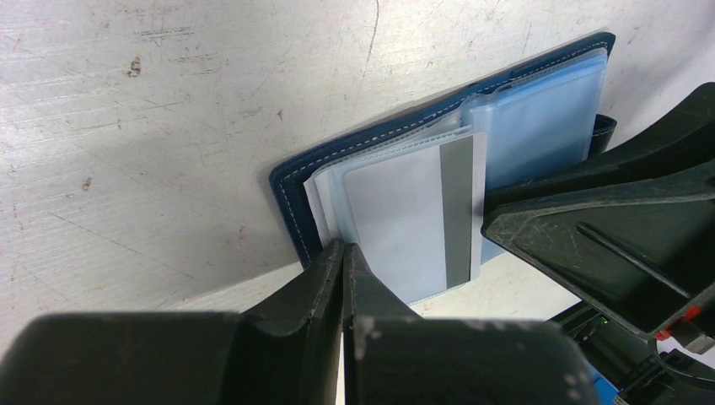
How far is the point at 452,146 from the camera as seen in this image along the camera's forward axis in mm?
138

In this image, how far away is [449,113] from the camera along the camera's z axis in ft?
0.447

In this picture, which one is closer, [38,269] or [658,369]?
[38,269]

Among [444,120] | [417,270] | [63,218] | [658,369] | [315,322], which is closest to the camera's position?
[315,322]

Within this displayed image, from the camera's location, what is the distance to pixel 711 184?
12.8cm

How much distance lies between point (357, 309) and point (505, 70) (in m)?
0.115

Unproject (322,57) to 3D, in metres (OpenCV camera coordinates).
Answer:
(-0.010, -0.043, 0.106)

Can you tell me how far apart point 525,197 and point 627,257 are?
0.044 m

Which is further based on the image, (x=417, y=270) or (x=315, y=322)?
(x=417, y=270)

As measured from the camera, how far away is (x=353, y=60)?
111 millimetres

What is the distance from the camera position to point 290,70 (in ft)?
0.339

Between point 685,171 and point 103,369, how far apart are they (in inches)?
7.11

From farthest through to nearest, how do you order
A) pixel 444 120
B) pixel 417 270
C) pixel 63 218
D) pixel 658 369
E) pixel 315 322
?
pixel 658 369, pixel 417 270, pixel 444 120, pixel 63 218, pixel 315 322

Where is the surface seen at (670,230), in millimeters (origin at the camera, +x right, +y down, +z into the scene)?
(120, 9, 137)

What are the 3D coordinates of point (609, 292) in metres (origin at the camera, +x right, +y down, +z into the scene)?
(0.107, 0.036, 0.153)

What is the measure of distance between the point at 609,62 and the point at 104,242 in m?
0.219

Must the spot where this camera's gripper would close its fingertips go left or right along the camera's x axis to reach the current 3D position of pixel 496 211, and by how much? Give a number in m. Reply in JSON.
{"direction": "right", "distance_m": 0.062}

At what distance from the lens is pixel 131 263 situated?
114 millimetres

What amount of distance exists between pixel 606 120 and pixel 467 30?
104 mm

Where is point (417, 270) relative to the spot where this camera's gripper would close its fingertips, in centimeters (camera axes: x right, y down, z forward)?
(3.4, 1.3, 2.1)

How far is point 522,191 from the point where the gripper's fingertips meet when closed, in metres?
0.081

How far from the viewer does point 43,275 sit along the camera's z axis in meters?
0.104

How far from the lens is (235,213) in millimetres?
122

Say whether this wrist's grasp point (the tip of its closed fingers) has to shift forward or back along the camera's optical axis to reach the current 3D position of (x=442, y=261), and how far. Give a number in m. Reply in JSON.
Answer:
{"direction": "forward", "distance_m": 0.022}

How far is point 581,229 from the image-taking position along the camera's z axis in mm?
142

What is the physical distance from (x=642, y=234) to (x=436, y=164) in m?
0.085
